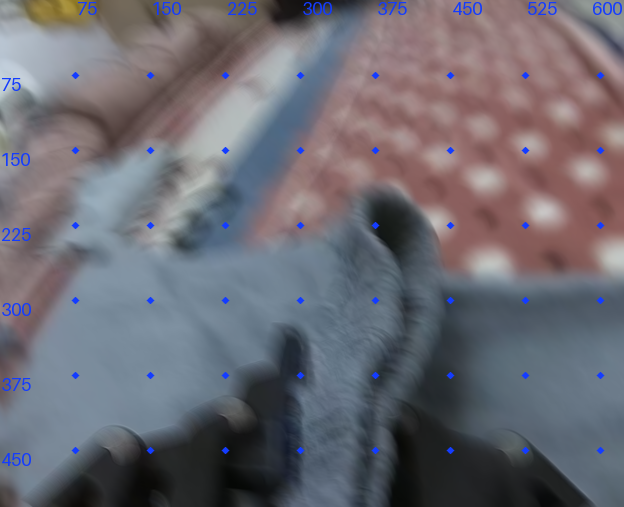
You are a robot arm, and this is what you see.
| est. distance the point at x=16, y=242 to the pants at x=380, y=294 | 35.4 inches. |
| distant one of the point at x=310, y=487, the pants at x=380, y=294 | The pants at x=380, y=294. |
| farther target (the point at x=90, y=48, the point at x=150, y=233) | The point at x=90, y=48. |
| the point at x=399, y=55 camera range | 15.4 inches. |
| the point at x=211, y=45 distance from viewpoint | 36.8 inches. |
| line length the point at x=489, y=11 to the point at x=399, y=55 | 6.4 inches. |
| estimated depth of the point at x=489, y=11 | 15.1 inches. |
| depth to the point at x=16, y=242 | 26.4 inches. |
